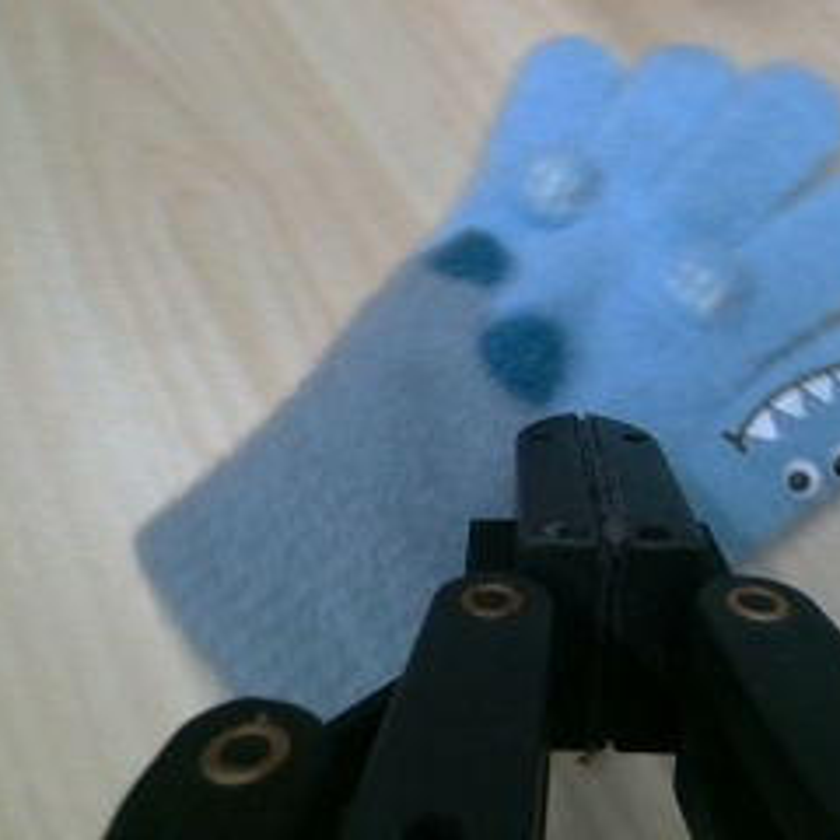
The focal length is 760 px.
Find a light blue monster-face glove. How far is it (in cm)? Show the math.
Position in the image: (635, 274)
Edge pixels: (196, 646), (821, 173)
Size in pixels = √((821 − 196)² + (646 − 173)²) = 784 px
Actual size ≈ 12.8 cm
Depth = focal length × actual size / size in pixels = 760 × 12.8 / 784 = 12.4 cm
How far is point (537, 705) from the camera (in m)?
0.057
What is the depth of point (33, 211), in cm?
14.4
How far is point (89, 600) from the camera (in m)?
0.120
